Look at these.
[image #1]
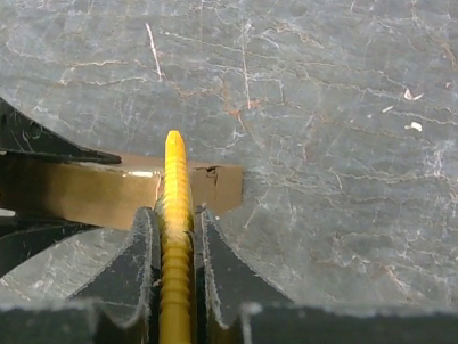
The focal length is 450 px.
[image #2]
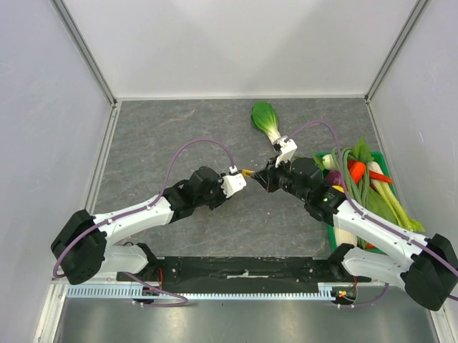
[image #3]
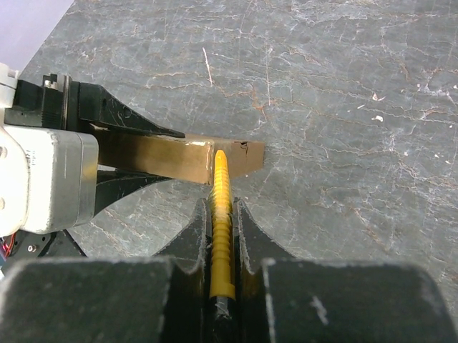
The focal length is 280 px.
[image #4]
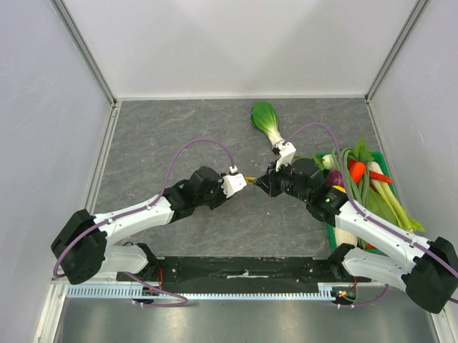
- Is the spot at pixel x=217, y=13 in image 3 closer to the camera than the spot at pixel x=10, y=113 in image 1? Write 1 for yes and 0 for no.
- 0
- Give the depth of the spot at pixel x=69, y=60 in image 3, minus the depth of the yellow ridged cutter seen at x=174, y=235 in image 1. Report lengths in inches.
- 15.1 in
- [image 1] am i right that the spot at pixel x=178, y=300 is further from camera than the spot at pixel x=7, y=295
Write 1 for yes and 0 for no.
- 0
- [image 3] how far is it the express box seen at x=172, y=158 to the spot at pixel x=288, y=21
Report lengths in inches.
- 10.6 in
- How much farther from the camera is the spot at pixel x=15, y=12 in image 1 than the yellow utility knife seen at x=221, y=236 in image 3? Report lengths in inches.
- 14.4 in
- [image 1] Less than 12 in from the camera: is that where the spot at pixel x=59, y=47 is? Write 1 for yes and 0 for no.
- 0
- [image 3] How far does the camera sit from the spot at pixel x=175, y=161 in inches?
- 8.5 in
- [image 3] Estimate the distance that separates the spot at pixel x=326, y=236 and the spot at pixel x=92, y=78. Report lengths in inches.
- 17.3 in
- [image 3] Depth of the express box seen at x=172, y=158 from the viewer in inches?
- 8.6 in
